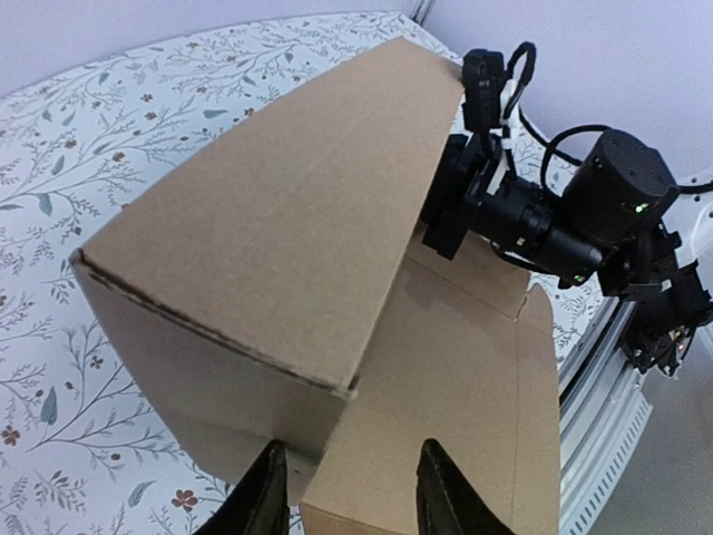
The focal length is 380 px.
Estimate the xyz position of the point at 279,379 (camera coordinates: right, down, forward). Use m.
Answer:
(-0.014, 0.022, 0.067)

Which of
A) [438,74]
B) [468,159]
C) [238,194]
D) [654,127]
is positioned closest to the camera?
[238,194]

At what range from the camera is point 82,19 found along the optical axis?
0.363 m

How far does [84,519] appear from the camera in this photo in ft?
0.645

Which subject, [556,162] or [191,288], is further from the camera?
[556,162]

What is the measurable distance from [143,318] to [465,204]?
0.739 feet

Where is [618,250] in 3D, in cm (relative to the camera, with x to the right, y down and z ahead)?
(20.5, -0.9, 24.4)

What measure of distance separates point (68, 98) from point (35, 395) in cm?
38.2

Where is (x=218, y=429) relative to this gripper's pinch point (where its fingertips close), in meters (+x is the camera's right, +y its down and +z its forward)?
(-0.041, -0.002, 0.011)

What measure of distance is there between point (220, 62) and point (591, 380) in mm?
660

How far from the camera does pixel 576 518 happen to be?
0.296 metres

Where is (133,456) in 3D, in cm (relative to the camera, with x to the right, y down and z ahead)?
(-17.2, 15.2, 23.7)

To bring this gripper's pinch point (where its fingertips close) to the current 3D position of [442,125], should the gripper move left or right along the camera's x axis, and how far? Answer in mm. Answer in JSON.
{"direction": "right", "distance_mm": 38}

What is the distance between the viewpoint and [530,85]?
666 millimetres

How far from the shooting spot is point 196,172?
92 mm

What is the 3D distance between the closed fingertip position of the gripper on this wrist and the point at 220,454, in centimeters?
6.5

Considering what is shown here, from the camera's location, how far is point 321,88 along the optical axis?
143 mm

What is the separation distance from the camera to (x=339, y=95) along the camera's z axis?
0.143 meters

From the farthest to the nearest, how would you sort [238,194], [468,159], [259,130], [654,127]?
[654,127] → [468,159] → [259,130] → [238,194]

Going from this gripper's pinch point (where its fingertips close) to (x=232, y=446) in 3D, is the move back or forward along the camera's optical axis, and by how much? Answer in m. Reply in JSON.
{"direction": "forward", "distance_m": 0.020}

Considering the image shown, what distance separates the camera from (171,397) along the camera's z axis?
3.89 inches

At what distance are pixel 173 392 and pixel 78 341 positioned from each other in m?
0.251

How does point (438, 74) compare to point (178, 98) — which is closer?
point (438, 74)

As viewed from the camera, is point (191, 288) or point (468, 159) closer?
point (191, 288)

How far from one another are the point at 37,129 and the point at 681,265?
42.97 inches

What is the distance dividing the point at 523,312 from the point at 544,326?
0.108 feet

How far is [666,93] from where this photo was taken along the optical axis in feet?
1.499
